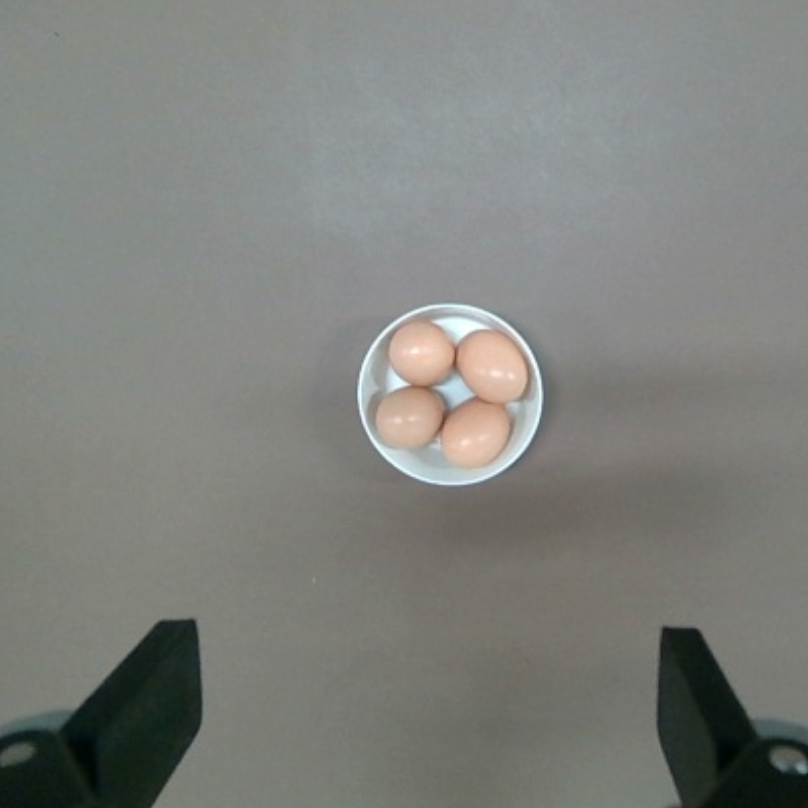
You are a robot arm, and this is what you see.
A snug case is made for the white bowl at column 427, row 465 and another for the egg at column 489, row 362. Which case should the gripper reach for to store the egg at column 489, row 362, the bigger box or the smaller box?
the smaller box
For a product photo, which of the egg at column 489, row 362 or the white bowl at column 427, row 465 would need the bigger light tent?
the white bowl
